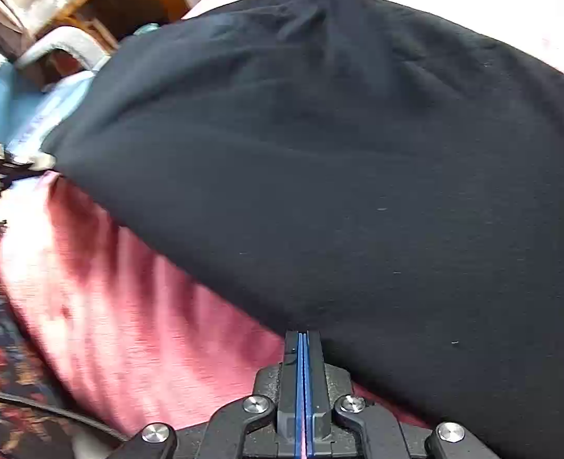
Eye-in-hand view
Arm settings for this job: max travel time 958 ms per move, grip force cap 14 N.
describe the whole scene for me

A large black cloth item covers most of the view and lies over a pinkish-red cloth with soft folds. Dark gripper fingers with silver screws and blue strips reach in from the bottom. The upper left is cluttered with blurry blue, white and brown items, and a patterned fabric shows at the lower left.

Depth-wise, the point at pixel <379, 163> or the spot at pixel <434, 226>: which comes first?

the spot at pixel <434, 226>

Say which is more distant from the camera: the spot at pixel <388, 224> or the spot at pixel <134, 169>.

the spot at pixel <134, 169>

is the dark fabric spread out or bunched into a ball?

It's mostly spread out, with a few soft creases.

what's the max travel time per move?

The max travel time is 958 ms per move.

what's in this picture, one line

A wrist-camera view of a large piece of black fabric lying over a pinkish-red cloth, with gripper fingers at the bottom edge.

